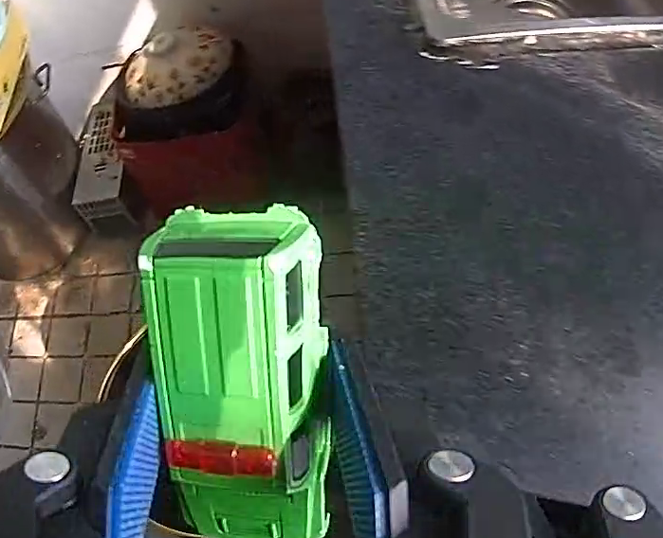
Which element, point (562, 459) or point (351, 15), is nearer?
point (562, 459)

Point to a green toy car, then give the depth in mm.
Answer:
(238, 345), 99 mm

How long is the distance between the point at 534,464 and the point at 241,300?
0.19m

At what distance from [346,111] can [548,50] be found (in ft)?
0.47

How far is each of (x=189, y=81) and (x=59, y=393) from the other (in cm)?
68.9

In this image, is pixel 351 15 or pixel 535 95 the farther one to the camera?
pixel 351 15

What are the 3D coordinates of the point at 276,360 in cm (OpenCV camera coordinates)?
(-0.9, 1.6, 10.0)

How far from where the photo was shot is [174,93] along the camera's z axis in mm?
997

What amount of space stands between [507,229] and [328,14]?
21.0cm

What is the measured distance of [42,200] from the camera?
1.11 meters

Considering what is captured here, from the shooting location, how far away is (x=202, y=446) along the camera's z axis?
0.346ft

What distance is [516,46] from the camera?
1.136ft

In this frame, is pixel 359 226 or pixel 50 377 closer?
pixel 359 226

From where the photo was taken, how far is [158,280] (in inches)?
3.84

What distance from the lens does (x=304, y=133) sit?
110.5 cm

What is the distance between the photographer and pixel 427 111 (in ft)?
1.10

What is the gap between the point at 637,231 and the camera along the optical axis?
0.923 ft

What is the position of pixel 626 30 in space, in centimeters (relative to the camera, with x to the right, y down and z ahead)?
(20.9, -15.6, 34.0)
